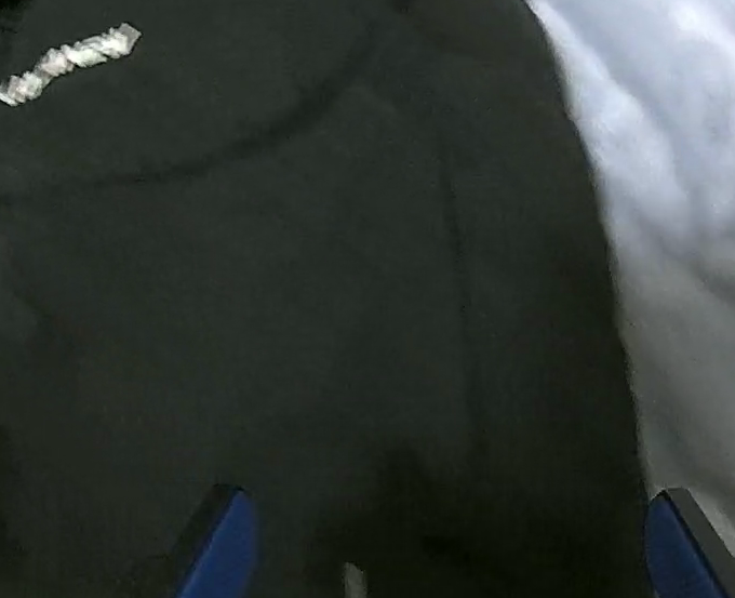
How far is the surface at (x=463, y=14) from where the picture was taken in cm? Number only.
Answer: 21
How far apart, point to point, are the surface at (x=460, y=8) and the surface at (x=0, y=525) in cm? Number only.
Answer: 24
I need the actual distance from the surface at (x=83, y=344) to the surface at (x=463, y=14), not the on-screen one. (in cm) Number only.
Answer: 17
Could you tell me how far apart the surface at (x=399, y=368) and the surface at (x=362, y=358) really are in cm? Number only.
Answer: 1
